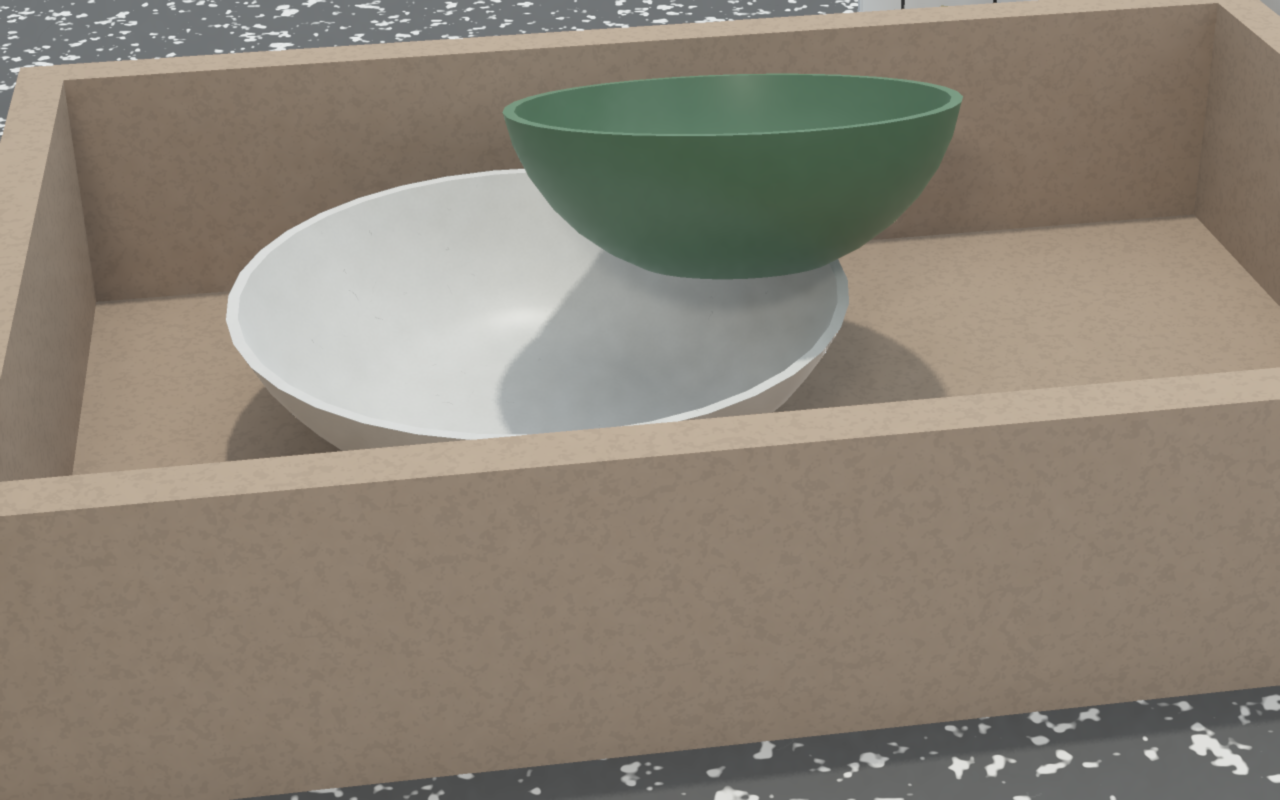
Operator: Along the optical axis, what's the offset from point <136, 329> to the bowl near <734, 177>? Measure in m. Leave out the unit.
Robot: -0.132
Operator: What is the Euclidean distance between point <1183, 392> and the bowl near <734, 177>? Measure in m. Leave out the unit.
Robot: 0.123
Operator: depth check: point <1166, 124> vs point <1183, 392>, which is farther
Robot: point <1166, 124>
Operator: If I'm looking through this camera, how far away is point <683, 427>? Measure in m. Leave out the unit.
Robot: 0.456
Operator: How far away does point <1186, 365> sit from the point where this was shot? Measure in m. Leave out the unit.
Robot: 0.630
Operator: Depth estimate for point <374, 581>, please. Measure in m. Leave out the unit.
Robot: 0.449
